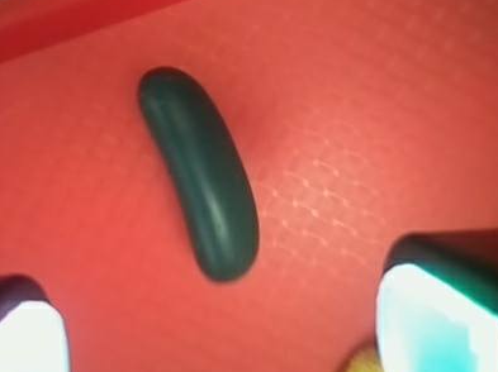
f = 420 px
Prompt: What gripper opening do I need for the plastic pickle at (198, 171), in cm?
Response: approximately 2.4 cm

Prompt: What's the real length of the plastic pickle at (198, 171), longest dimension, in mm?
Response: approximately 79 mm

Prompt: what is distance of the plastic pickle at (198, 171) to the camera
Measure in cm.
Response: approximately 14.3 cm

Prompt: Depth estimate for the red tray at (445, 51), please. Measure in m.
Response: approximately 0.168 m

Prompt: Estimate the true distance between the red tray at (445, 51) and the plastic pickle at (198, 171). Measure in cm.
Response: approximately 11.3 cm

